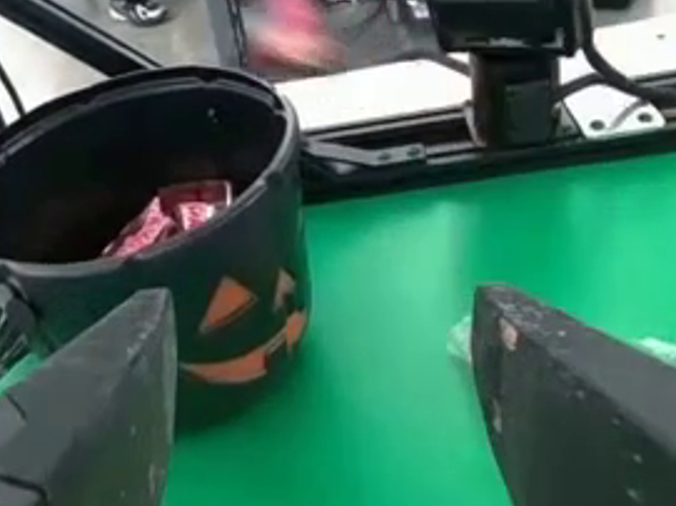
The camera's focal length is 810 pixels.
Q1. In the actual world, pixel (495, 76) is how far from pixel (400, 337)? (in centimeters) No need to be exact.
A1. 18 centimetres or so.

Q2. Could you tell me how far apart pixel (275, 260) and pixel (415, 188) really are? (in centimeters) No need to be exact.
A2. Somewhere around 21 centimetres.

Q3. Please report the distance between the lens and pixel (400, 337). (in centimeters) No need to be exact.
A3. I'd say 46 centimetres.

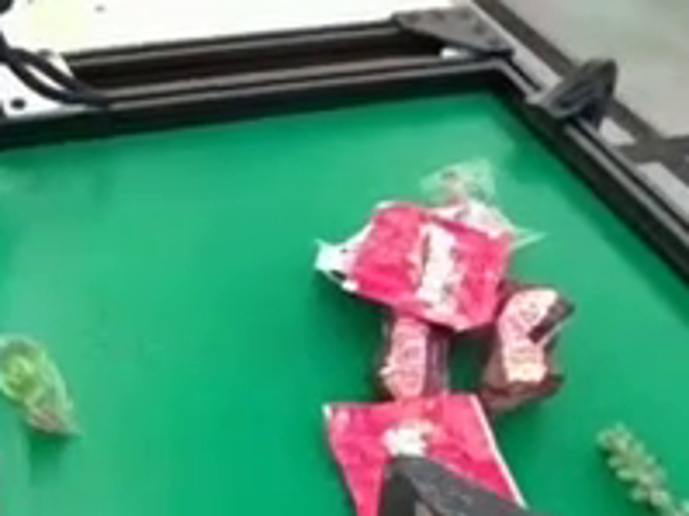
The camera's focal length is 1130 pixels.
Q4. In the actual world, pixel (67, 413) is how far from pixel (257, 247)? (in centimeters) No need to be exact.
A4. 16 centimetres or so.

Q5. Could you tell me how far apart pixel (216, 403) and pixel (451, 486) really are? (in centimeters) No need to be exact.
A5. Somewhere around 42 centimetres.

Q6. Please report the distance between the lens and pixel (12, 403). (in centimeters) No need to be exact.
A6. I'd say 49 centimetres.

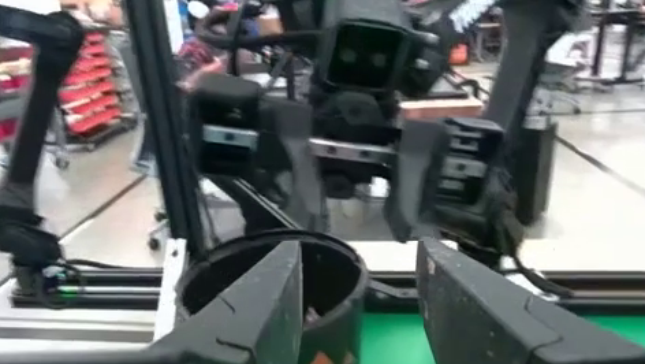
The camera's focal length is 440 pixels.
Q7. In the actual world, pixel (585, 93) is how far from pixel (472, 305)? (in centimeters) No need to be exact.
A7. 604 centimetres or so.

Q8. Could you tell me how far apart pixel (111, 123) and pixel (575, 274) really are? (in centimeters) No need to be exact.
A8. Somewhere around 457 centimetres.

Q9. Please report the distance between the lens and pixel (472, 305). (in centimeters) No need to be exact.
A9. I'd say 8 centimetres.

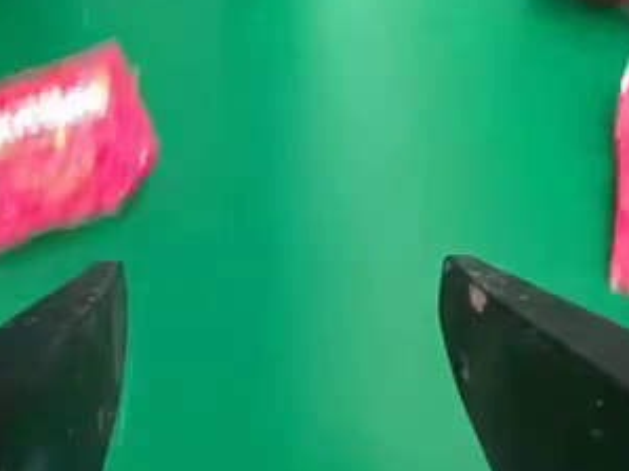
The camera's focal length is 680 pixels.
Q10. In the actual world, pixel (41, 38) is how far from pixel (242, 261)? (in centimeters) No need to be exact.
A10. 14 centimetres or so.

Q11. Could you tell me how far apart pixel (377, 356) and pixel (211, 413) really are? (in centimeters) No need to be exact.
A11. Somewhere around 6 centimetres.

Q12. Please report the distance between the lens and pixel (329, 261). (in centimeters) No need to be exact.
A12. I'd say 25 centimetres.

